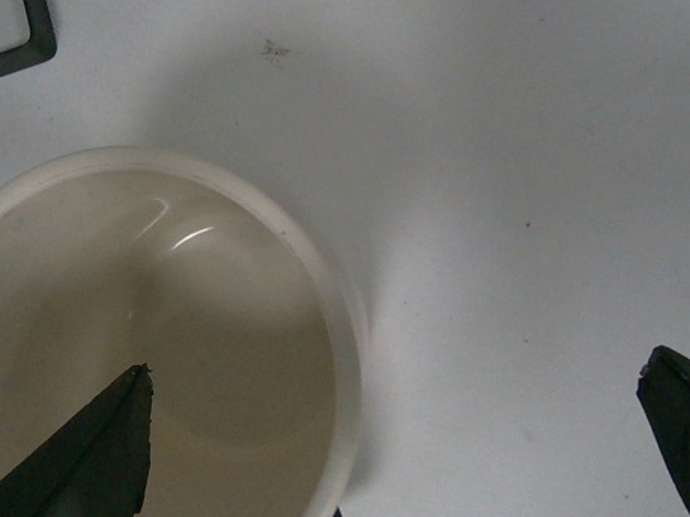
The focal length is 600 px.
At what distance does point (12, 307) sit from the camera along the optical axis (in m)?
0.14

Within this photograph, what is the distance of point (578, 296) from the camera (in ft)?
0.64

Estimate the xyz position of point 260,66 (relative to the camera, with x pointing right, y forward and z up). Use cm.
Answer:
(-3.0, 20.6, 6.7)

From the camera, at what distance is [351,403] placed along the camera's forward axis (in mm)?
115

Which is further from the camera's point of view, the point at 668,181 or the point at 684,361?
the point at 668,181

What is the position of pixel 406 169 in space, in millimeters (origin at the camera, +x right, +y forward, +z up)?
(20, 201, 30)

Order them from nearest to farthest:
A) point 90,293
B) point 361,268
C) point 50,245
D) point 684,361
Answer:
point 684,361
point 50,245
point 90,293
point 361,268

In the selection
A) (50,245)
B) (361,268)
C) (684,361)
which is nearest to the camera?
(684,361)

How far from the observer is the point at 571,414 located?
0.641 feet

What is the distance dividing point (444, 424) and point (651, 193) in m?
0.10

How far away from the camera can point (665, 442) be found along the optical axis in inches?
3.83

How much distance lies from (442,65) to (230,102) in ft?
0.24

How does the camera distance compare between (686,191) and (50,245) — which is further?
(686,191)

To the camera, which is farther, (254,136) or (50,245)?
(254,136)

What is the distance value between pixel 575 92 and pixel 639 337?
8.1cm

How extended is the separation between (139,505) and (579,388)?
147 millimetres

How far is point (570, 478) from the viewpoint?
0.20m

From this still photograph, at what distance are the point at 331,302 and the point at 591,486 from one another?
129 millimetres

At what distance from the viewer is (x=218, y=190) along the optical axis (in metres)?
0.12

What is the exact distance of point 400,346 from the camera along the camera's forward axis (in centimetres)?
20.0

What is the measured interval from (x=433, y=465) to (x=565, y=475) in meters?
0.04

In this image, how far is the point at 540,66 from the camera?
0.20m

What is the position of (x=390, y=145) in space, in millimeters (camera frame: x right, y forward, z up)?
(15, 201, 38)
